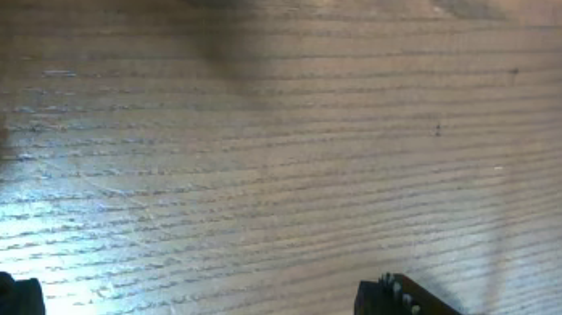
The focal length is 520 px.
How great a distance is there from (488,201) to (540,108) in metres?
0.04

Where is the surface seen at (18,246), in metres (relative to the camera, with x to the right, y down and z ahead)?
(-0.060, 0.021, 0.114)

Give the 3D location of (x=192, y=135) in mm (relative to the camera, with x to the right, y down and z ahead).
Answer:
(-23, -6, 131)

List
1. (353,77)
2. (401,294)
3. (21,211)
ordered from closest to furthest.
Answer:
(401,294) → (21,211) → (353,77)

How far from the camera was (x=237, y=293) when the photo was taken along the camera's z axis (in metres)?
0.15

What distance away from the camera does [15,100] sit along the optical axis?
0.10 meters

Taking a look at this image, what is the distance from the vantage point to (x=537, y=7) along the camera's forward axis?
0.19 meters

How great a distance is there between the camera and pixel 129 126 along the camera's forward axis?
0.12 meters

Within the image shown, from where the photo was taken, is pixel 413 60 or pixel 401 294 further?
pixel 413 60

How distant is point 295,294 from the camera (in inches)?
6.62

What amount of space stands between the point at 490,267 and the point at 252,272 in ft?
0.36

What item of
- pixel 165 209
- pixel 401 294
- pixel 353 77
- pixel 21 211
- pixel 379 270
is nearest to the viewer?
pixel 401 294

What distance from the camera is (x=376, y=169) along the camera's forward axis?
17.0 cm

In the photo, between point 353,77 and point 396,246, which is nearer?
point 353,77

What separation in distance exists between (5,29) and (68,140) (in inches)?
1.10

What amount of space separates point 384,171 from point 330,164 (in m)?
0.02

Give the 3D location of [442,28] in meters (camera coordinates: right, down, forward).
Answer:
(0.048, -0.040, 0.167)

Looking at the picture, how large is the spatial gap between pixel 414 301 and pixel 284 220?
72 millimetres

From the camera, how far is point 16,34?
0.328 feet

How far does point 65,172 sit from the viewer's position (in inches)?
4.53

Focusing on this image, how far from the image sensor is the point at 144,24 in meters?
0.12

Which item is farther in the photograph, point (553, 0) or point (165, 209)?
point (553, 0)

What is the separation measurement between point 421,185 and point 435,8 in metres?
0.06
